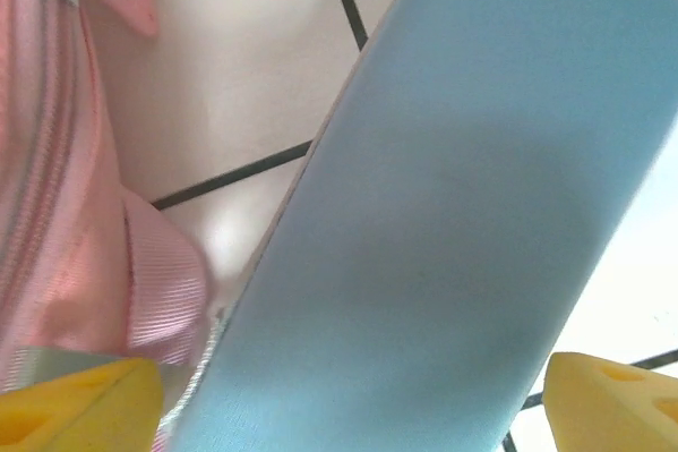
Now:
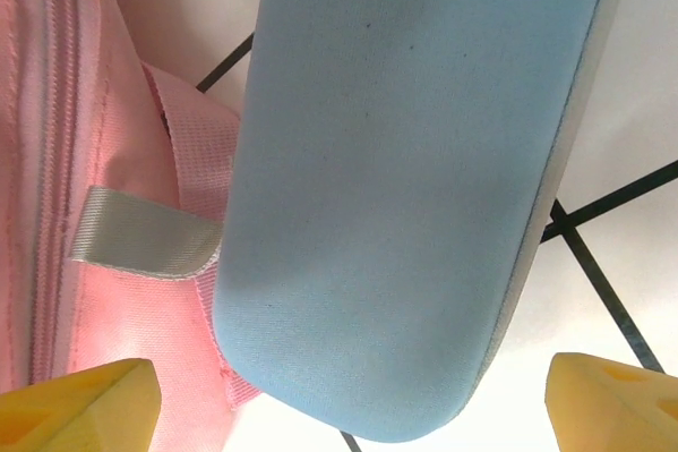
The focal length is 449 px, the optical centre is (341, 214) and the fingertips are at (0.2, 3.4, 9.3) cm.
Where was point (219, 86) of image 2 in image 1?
[185, 208]
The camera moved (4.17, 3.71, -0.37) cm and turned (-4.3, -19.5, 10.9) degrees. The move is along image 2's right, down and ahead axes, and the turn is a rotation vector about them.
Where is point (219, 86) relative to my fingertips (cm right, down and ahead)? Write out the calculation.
Same point in image 1: (185, 208)
Lens distortion: small
Without the rotation = (185, 208) rotated by (4.3, 19.5, -10.9) degrees = (341, 189)
Shift in x = 341 - 219 = 122 px
Pixels from centre = 341 - 341 = 0 px
Depth = (focal length * move right - pixels from centre * move ahead) / shift = (449 * 4.17 - 0 * (-0.37)) / 122 = (1872.33 - 0) / 122 = 1872.33 / 122 = 15.3 cm
Right of the camera = (x - centre x) * depth / focal length = (219 - 341) * 15.3 / 449 = -4.2 cm
Down from the camera = (y - centre y) * depth / focal length = (86 - 214) * 15.3 / 449 = -4.4 cm
From the fingertips = (right, down, depth) - fingertips = (-4.2, -4.4, 15.3) - (0.2, 3.4, 9.3) = (-4.4, -7.8, 6.0) cm
If I closed now, would that point be between the fingertips? no
